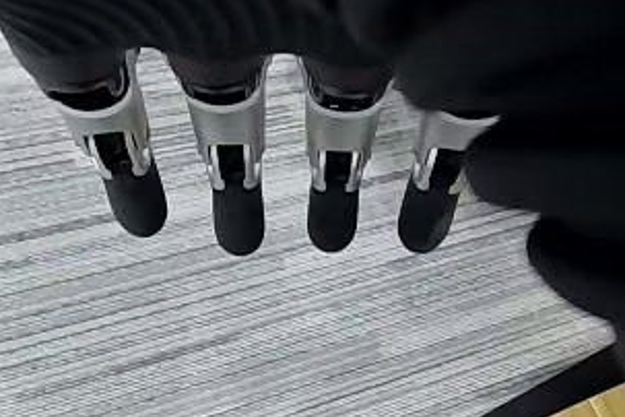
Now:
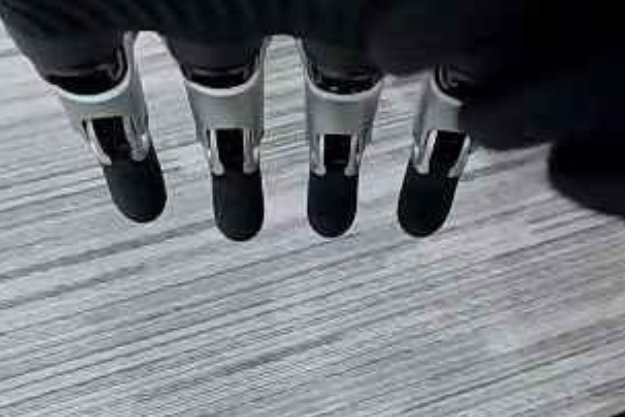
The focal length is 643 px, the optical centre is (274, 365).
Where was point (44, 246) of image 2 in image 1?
out of view
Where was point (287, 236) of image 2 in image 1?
[186, 234]
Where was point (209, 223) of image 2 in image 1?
[101, 218]
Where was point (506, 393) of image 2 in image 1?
[395, 393]
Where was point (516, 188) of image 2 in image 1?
hidden
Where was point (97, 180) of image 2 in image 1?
out of view
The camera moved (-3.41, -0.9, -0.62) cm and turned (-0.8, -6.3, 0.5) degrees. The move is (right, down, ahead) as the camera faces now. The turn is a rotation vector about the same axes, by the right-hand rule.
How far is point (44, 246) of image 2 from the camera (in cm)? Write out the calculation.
Same point in image 1: out of view, so can't triangulate
Depth: about 61.7 cm
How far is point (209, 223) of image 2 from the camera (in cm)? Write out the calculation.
Same point in image 1: (101, 218)
Lens distortion: small
Corrected for the turn = (101, 218) rotated by (0.8, 6.3, -0.5) degrees = (173, 213)
Shift in x = 173 - 209 = -36 px
Pixels from centre = 173 - 274 = -101 px
Depth = (focal length * move right - pixels from centre * move ahead) / shift = (643 * (-3.41) - (-101) * (-0.62)) / (-36) = (-2192.63 - 62.62) / (-36) = -2255.25 / (-36) = 62.6 cm
